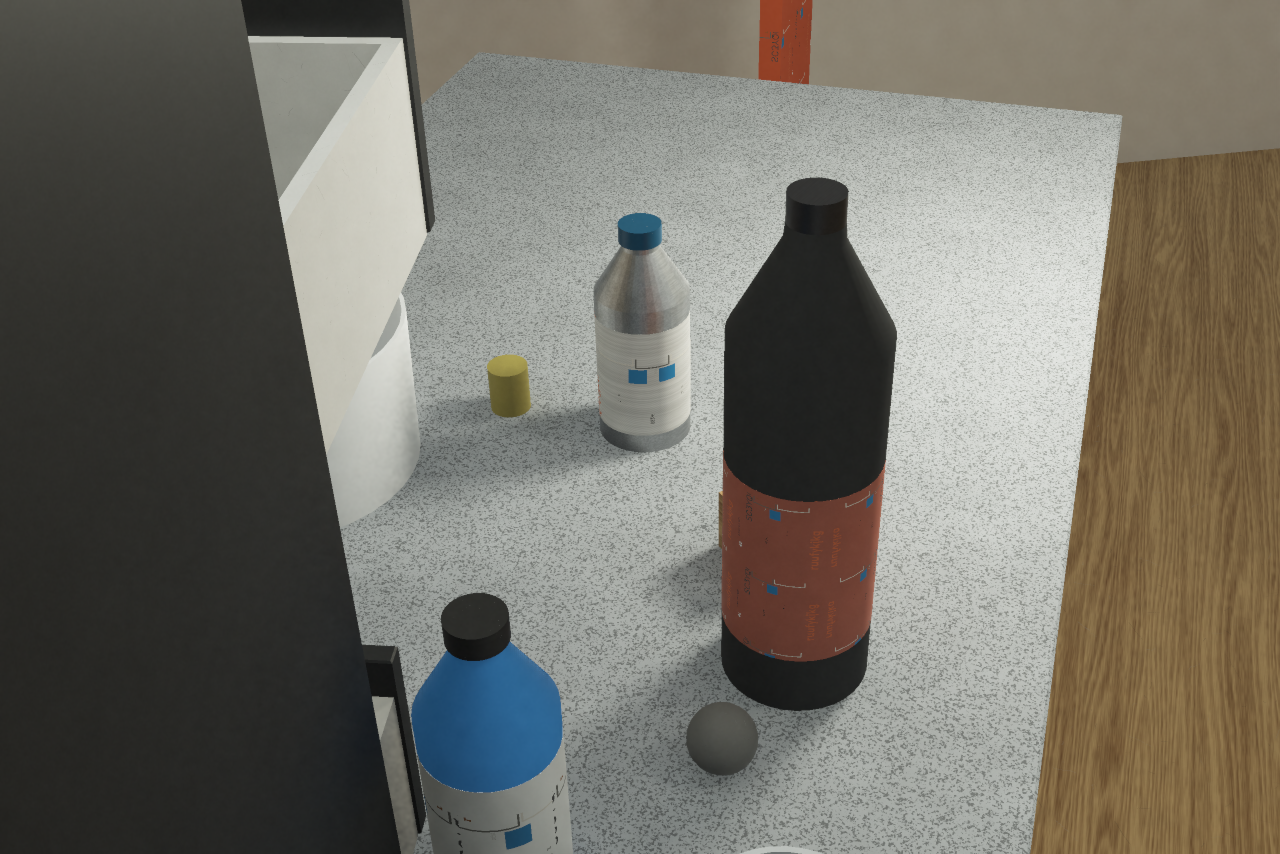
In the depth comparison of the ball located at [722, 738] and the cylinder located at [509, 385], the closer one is the ball.
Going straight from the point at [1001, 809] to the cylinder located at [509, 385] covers 47.8 centimeters.
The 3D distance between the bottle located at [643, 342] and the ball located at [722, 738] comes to 31.6 centimeters.
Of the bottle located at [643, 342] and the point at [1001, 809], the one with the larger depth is the bottle located at [643, 342].
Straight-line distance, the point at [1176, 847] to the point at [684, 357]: 114.5 centimeters.
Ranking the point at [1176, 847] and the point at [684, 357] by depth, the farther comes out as the point at [1176, 847].
